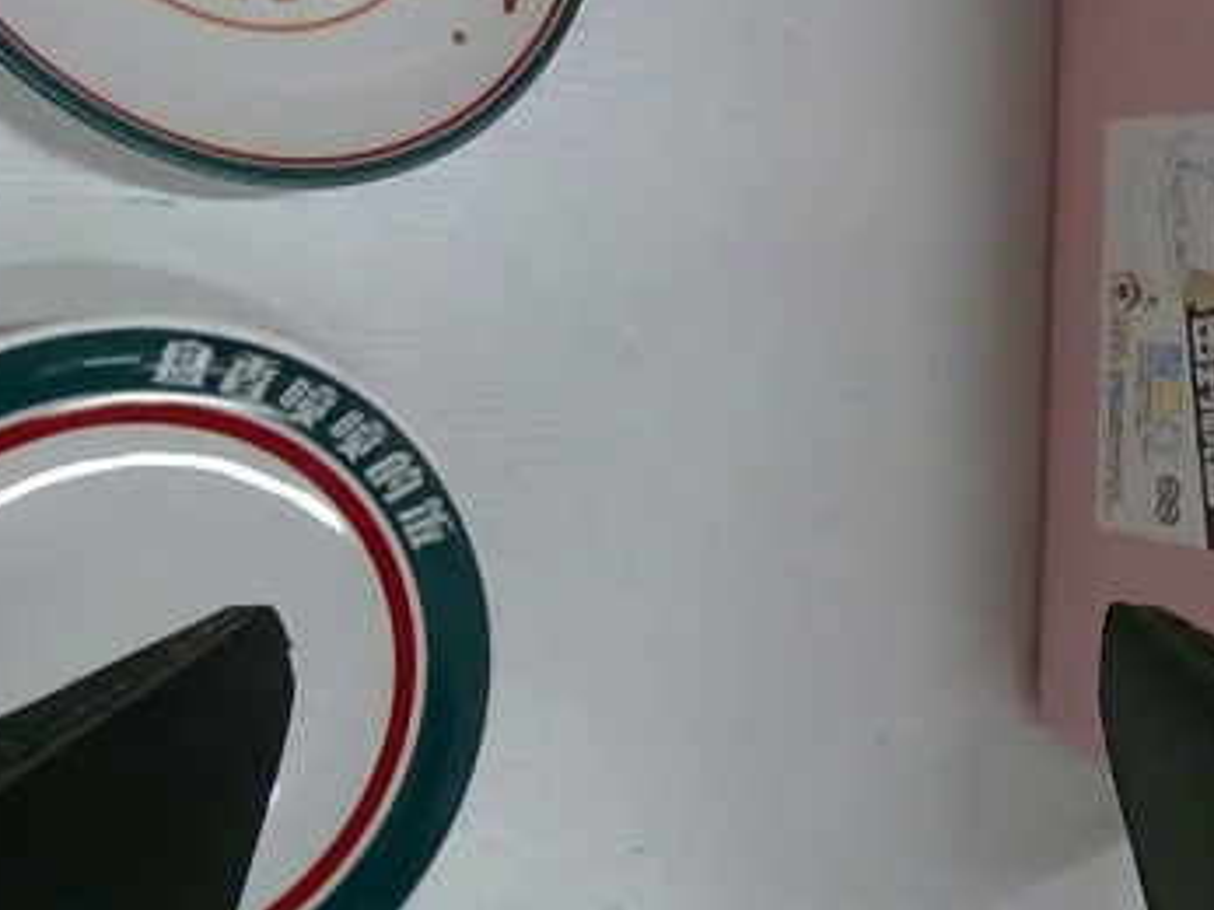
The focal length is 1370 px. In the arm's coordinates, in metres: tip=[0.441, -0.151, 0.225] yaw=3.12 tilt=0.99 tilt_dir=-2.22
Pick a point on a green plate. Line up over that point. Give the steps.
Green plate: at (68, 551)
Going straight down, the gripper lands at: (91, 464)
Gap right in the picture ≈ -0.006 m
Gap up in the picture ≈ -0.019 m
Picture right, in the arm's axes = (cos(yaw), sin(yaw)) = (cos(3.12), sin(3.12)) = (-1.000, 0.022)
Picture up, in the arm's axes = (-sin(yaw), cos(yaw)) = (-0.022, -1.000)
Move = gap right × picture right + gap up × picture up = -0.006 × (-1.000, 0.022) + (-0.019) × (-0.022, -1.000) = (0.006, 0.019) m
Target = tip + move = (0.441, -0.151) + (0.006, 0.019) = (0.447, -0.132) m
Length of the move = √(0.006² + 0.019²) = 0.01992 m
Lined up already (within 0.02 m)? 0.01992 < 0.02, so yes
